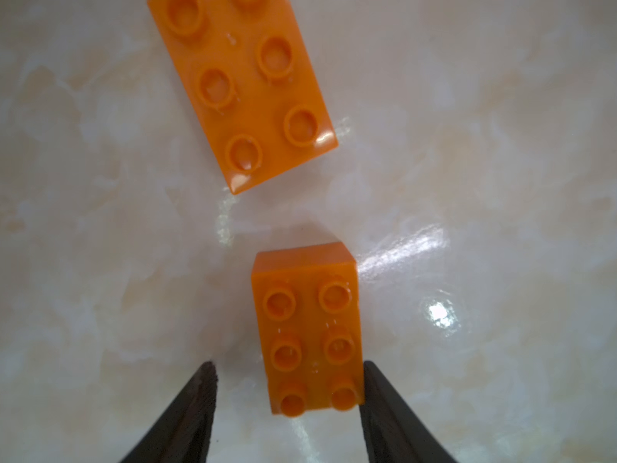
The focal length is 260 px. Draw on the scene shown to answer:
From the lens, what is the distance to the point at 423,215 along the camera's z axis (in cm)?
9.5

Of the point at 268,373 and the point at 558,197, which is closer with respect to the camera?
the point at 268,373

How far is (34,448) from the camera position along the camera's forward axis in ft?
0.341

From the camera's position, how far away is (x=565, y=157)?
0.312 ft

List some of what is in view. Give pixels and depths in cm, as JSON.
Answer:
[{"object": "orange brick", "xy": [310, 329], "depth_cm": 7.7}]

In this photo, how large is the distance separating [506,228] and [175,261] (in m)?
0.120

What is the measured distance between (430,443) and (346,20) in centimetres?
10.9

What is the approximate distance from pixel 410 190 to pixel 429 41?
1.69 inches

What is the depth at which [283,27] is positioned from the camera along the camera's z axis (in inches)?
2.46

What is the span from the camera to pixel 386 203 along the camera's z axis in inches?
3.66

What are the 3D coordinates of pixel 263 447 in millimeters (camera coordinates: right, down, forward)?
(-20, 88, 114)

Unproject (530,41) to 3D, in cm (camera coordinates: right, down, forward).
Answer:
(6.9, -5.6, 8.5)

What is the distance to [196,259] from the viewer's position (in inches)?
3.59

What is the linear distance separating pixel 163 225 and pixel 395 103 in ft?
0.285

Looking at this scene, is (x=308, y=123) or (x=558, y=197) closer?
(x=308, y=123)

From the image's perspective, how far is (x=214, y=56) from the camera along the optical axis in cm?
6.2

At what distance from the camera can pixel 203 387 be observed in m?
0.078

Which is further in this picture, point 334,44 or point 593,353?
point 593,353
